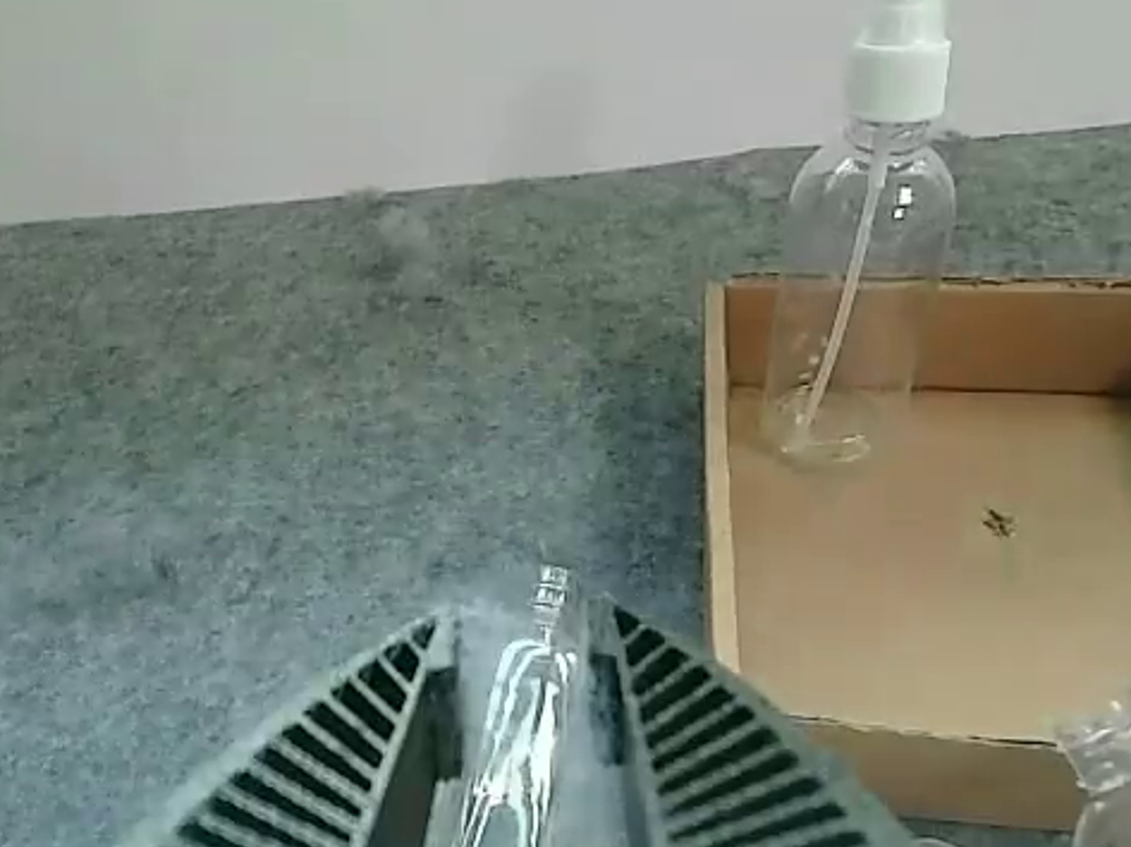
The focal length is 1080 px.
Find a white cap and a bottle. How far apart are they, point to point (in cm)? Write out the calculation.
White cap: pixel (897, 61), depth ≈ 24.5 cm
Bottle: pixel (871, 199), depth ≈ 26.8 cm
Gap in the image plane ≈ 2.5 cm
Depth gap = 26.8 - 24.5 = 2.3 cm
Total distance = √(gap in the image plane² + depth gap²) = √(2.5² + 2.3²) = 3.4 cm
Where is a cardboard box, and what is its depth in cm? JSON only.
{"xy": [1053, 546], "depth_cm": 29.7}
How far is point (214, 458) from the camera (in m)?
0.344
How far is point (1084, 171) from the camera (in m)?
0.424
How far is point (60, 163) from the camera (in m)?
0.432
